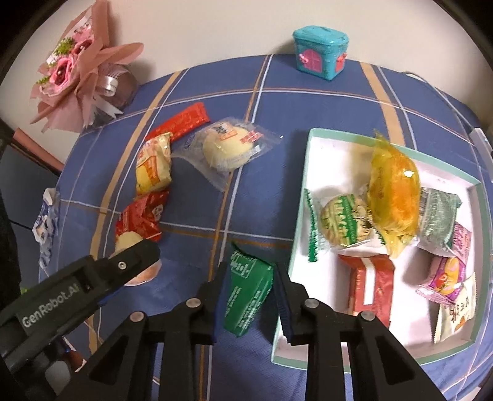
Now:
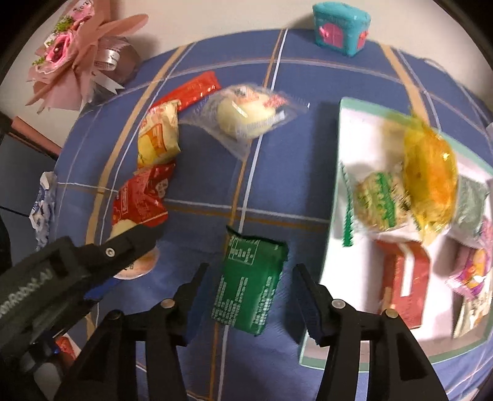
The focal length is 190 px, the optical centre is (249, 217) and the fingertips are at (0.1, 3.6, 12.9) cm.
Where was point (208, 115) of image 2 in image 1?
[194, 150]
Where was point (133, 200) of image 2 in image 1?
[133, 221]
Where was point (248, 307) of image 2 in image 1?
[236, 312]
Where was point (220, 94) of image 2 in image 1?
[204, 131]
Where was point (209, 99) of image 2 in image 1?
[195, 135]
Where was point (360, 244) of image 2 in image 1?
[325, 259]
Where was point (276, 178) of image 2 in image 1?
[253, 204]
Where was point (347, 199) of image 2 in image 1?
[311, 221]
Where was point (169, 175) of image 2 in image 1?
[163, 201]
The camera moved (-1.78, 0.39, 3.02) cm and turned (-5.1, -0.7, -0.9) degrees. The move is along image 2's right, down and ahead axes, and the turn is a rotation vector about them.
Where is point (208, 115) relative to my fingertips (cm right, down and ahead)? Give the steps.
In image 1: (194, 150)
Lens distortion: too large to triangulate
Depth ≈ 14.6 cm
Right of the camera ≈ -3.6 cm
Down from the camera ≈ -8.9 cm
Offset = (right, down, depth) − fingertips = (-3.6, -8.9, 14.6) − (0.1, 3.6, 12.9) = (-3.7, -12.5, 1.7) cm
Would the fingertips close on that exact spot? no
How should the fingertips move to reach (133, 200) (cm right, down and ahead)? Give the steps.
In image 1: (133, 221)
Lens distortion: too large to triangulate
Depth ≈ 14.2 cm
Right of the camera ≈ -10.1 cm
Down from the camera ≈ -1.5 cm
Offset = (right, down, depth) − fingertips = (-10.1, -1.5, 14.2) − (0.1, 3.6, 12.9) = (-10.2, -5.1, 1.3) cm
Would the fingertips close on that exact spot? no
